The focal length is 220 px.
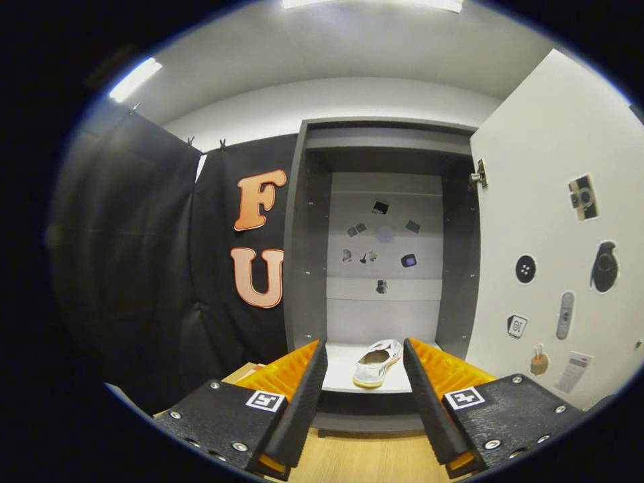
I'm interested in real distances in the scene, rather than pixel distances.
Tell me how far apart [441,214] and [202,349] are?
4.207ft

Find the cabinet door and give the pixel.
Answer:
(561, 249)

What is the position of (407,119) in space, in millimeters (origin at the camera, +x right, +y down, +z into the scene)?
(146, -269, 333)

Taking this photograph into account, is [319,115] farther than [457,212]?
Yes

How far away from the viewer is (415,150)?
14.03 inches

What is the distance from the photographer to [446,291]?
51.5 centimetres

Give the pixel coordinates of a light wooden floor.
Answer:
(360, 459)

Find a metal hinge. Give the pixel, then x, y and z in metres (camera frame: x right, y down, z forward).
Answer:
(478, 176), at (0.264, -0.138, 0.296)

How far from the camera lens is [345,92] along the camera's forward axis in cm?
123.9

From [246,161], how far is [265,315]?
34.87 inches

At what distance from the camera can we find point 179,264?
3.122 feet

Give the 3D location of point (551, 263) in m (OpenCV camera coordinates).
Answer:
(0.240, 0.025, 0.137)

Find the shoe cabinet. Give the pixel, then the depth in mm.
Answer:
(380, 221), 650 mm

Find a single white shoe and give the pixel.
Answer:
(377, 363)

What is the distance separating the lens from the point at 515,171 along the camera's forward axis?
0.198m

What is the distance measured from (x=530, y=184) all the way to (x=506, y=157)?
7.4 cm

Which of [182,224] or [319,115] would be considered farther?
[319,115]

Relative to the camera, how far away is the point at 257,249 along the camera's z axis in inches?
37.87

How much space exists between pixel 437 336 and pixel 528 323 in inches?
17.65

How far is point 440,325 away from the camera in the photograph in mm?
530

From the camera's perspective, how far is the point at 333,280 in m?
0.643

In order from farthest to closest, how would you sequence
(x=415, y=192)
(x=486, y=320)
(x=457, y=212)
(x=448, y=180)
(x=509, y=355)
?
(x=415, y=192) → (x=448, y=180) → (x=457, y=212) → (x=486, y=320) → (x=509, y=355)
